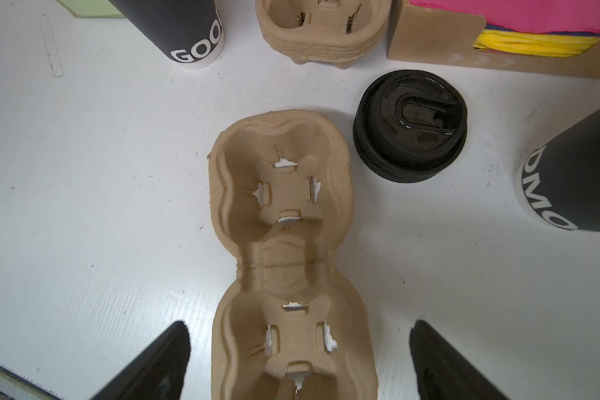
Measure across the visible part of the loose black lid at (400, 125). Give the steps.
Actual size ≈ 8.5 cm
Edges: (354, 120), (466, 132)
Size in pixels = √((466 - 354)² + (132 - 120)²) = 113 px
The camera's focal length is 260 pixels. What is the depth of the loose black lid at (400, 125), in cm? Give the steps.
Distance from the camera = focal length · actual size / size in pixels = 260 · 8.5 / 113 = 19.6 cm
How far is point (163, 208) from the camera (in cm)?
24.4
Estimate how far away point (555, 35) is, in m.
0.189
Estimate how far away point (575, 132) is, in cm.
15.7
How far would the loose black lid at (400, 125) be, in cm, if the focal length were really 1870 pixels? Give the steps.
Distance from the camera = focal length · actual size / size in pixels = 1870 · 8.5 / 113 = 140.7 cm
